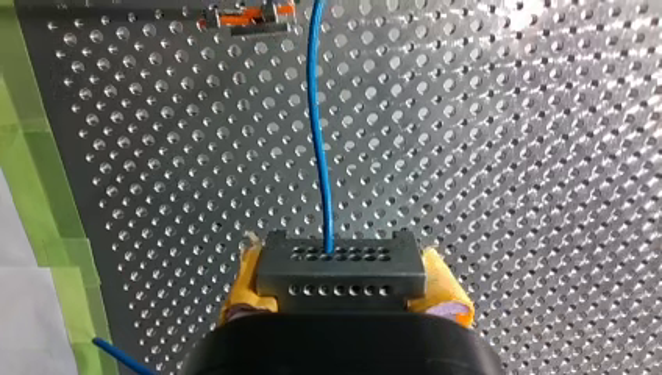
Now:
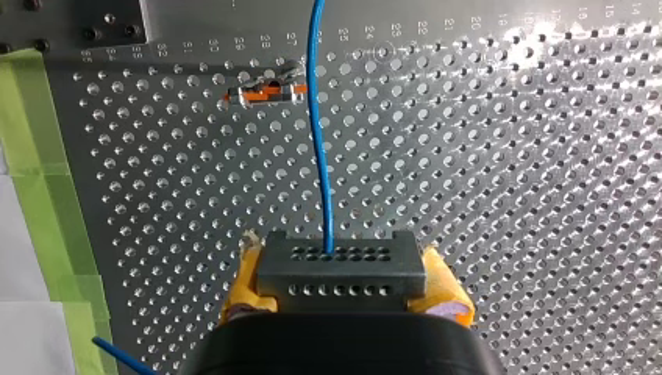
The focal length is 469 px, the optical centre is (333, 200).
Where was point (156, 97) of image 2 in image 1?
[138, 47]
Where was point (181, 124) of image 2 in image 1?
[165, 75]
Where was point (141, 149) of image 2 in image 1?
[124, 103]
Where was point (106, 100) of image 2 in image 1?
[85, 51]
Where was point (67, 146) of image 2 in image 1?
[46, 101]
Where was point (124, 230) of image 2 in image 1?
[110, 191]
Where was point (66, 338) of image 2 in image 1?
[56, 304]
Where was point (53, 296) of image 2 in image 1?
[41, 260]
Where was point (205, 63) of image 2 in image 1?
[187, 7]
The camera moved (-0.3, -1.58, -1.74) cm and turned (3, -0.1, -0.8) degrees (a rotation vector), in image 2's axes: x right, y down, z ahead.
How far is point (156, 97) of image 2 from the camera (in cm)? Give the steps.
Match in image 1: (138, 47)
Lens distortion: small
With the camera's turn undone = (138, 47) rotated by (-3, 0.1, 0.8) degrees = (144, 71)
Parallax in y = 71 - 97 = -26 px
Pixels from centre = 71 - 200 = -129 px
Depth = (focal length × move down - pixels from centre × move ahead) / parallax = (469 × (-1.58) - (-129) × (-1.74)) / (-26) = (-741.02 - 224.46) / (-26) = -965.48 / (-26) = 37.1 cm
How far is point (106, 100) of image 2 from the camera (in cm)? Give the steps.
Match in image 1: (85, 51)
Lens distortion: small
With the camera's turn undone = (85, 51) rotated by (-3, 0.1, 0.8) degrees = (92, 74)
Parallax in y = 74 - 100 = -26 px
Pixels from centre = 74 - 200 = -126 px
Depth = (focal length × move down - pixels from centre × move ahead) / parallax = (469 × (-1.58) - (-126) × (-1.74)) / (-26) = (-741.02 - 219.24) / (-26) = -960.26 / (-26) = 36.9 cm
